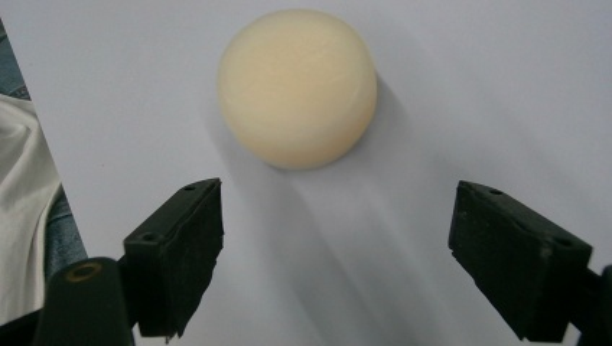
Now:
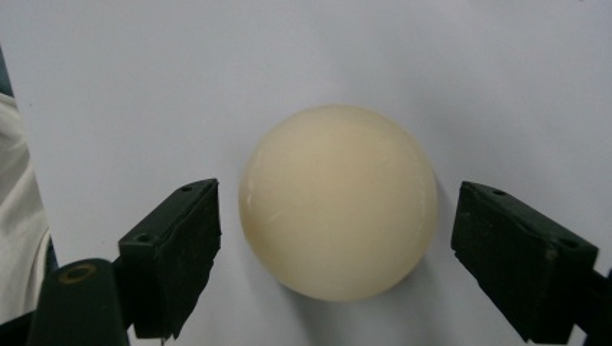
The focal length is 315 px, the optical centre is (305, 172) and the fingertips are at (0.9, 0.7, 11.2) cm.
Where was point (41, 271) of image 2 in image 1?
[41, 243]
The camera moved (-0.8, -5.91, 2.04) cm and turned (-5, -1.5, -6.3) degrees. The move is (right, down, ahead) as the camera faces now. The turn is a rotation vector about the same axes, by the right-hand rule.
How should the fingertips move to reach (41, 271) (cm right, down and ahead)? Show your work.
Same point in image 1: (41, 243)
Lens distortion: small
Corrected for the turn = (41, 243) rotated by (5, 1.5, 6.3) degrees = (53, 186)
Parallax in y = 186 - 271 = -85 px
Pixels from centre = 186 - 172 = 14 px
Depth = (focal length * move down - pixels from centre * move ahead) / parallax = (315 * (-5.91) - 14 * 2.04) / (-85) = (-1861.65 - 28.56) / (-85) = -1890.21 / (-85) = 22.2 cm
Right of the camera ≈ -18.8 cm
Down from the camera ≈ 7.1 cm
From the fingertips = (right, down, depth) - fingertips = (-18.8, 7.1, 22.2) - (0.9, 0.7, 11.2) = (-19.7, 6.4, 11.0) cm
Is that point where the fingertips would close? no
